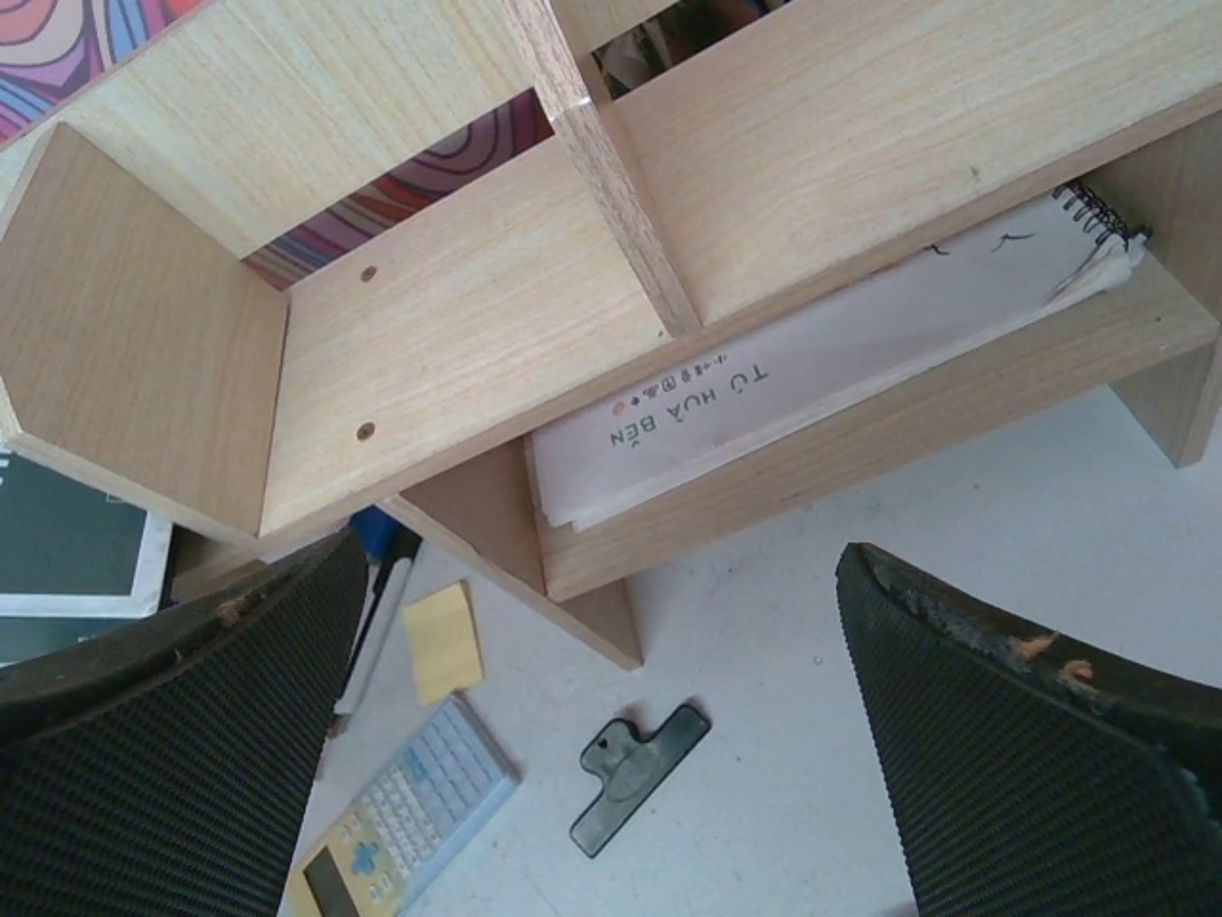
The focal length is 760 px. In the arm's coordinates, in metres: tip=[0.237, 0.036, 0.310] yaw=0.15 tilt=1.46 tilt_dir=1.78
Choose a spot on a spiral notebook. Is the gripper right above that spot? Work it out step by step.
Spiral notebook: at (1058, 249)
Where the gripper would land: (865, 797)
Gap right in the picture ≈ 0.137 m
Gap up in the picture ≈ 0.191 m
Picture right, in the arm's axes = (cos(yaw), sin(yaw)) = (cos(0.15), sin(0.15)) = (0.989, 0.149)
Picture up, in the arm's axes = (-sin(yaw), cos(yaw)) = (-0.149, 0.989)
Move = gap right × picture right + gap up × picture up = 0.137 × (0.989, 0.149) + 0.191 × (-0.149, 0.989) = (0.107, 0.209) m
Goal = tip + move = (0.237, 0.036) + (0.107, 0.209) = (0.344, 0.245) m
Length of the move = √(0.107² + 0.209²) = 0.235 m
Lined up (within 0.02 m)? 0.235 ≥ 0.02, so no
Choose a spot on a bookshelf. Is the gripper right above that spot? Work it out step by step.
Bookshelf: at (842, 134)
Where the gripper would land: (865, 797)
Gap right in the picture ≈ 0.062 m, after correcting for the viewing angle (in raw pixels, the point is left of the landing spot)
Gap up in the picture ≈ 0.172 m
Picture right, in the arm's axes = (cos(yaw), sin(yaw)) = (cos(0.15), sin(0.15)) = (0.989, 0.149)
Picture up, in the arm's axes = (-sin(yaw), cos(yaw)) = (-0.149, 0.989)
Move = gap right × picture right + gap up × picture up = 0.062 × (0.989, 0.149) + 0.172 × (-0.149, 0.989) = (0.036, 0.179) m
Goal = tip + move = (0.237, 0.036) + (0.036, 0.179) = (0.273, 0.215) m
Length of the move = √(0.036² + 0.179²) = 0.183 m
Lined up (within 0.02 m)? 0.183 ≥ 0.02, so no
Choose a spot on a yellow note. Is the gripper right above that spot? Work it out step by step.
Yellow note: at (440, 621)
Where the gripper would land: (865, 797)
Gap right in the picture ≈ -0.275 m
Gap up in the picture ≈ 0.132 m
Picture right, in the arm's axes = (cos(yaw), sin(yaw)) = (cos(0.15), sin(0.15)) = (0.989, 0.149)
Picture up, in the arm's axes = (-sin(yaw), cos(yaw)) = (-0.149, 0.989)
Move = gap right × picture right + gap up × picture up = -0.275 × (0.989, 0.149) + 0.132 × (-0.149, 0.989) = (-0.292, 0.090) m
Goal = tip + move = (0.237, 0.036) + (-0.292, 0.090) = (-0.055, 0.126) m
Length of the move = √((-0.292)² + 0.090²) = 0.306 m
Lined up (within 0.02 m)? 0.306 ≥ 0.02, so no
